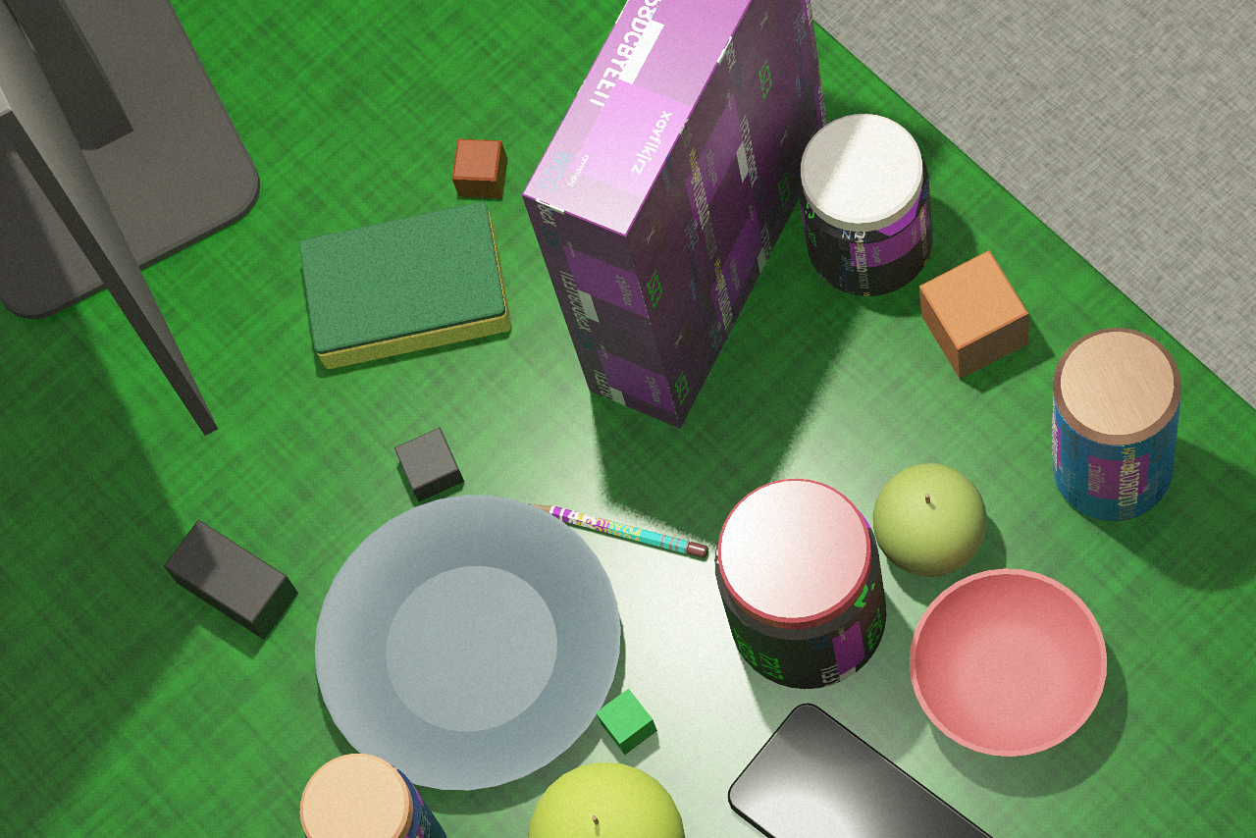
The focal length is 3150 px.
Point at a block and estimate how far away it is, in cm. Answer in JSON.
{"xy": [974, 314], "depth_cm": 173.8}
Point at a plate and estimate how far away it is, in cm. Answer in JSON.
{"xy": [468, 642], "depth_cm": 174.5}
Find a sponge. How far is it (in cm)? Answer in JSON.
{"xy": [404, 286], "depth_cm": 180.4}
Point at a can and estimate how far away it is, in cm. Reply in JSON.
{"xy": [1115, 423], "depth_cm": 162.1}
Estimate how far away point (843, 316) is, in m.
1.79
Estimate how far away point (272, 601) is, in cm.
174.5
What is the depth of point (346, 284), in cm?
180.9
